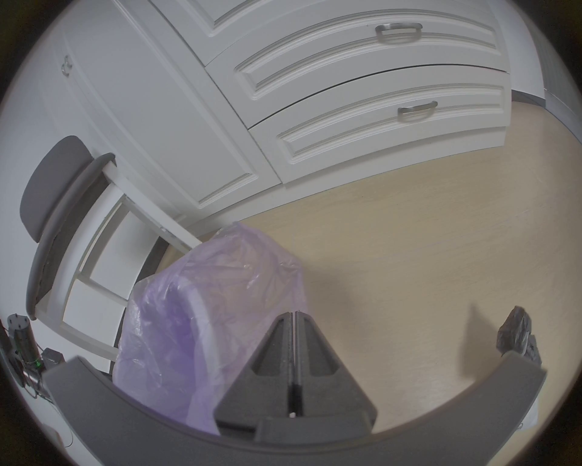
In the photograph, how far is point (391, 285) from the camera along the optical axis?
0.786ft

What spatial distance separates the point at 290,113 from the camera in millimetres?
299

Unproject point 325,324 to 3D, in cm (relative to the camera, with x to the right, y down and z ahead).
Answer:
(6.2, 16.3, 25.6)

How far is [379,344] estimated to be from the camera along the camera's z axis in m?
0.194

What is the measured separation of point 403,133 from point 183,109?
21.50 inches

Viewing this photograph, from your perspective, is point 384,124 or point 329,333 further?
point 384,124

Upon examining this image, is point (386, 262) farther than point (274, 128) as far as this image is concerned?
No

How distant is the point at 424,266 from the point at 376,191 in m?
0.228

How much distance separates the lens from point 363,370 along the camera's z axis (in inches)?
7.13

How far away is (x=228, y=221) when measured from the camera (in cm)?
62.1

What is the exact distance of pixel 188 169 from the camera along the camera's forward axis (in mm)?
421

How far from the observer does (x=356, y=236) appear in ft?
1.089

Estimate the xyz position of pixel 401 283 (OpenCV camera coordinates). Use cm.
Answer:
(19.1, 8.6, 23.2)

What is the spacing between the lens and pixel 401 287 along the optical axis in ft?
0.747

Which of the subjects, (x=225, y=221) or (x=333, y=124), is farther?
(x=225, y=221)

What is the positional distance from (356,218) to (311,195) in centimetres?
18.4

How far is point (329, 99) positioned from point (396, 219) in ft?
0.973

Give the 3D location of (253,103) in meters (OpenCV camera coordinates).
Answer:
(-0.083, -0.287, 0.282)

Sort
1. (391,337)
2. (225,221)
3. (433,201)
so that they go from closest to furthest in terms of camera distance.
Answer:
1. (391,337)
2. (433,201)
3. (225,221)

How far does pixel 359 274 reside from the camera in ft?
0.924

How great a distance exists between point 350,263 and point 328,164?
0.846 feet

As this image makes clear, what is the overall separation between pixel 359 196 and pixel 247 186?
330 millimetres

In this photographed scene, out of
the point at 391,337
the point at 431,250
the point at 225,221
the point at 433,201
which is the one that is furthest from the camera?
the point at 225,221
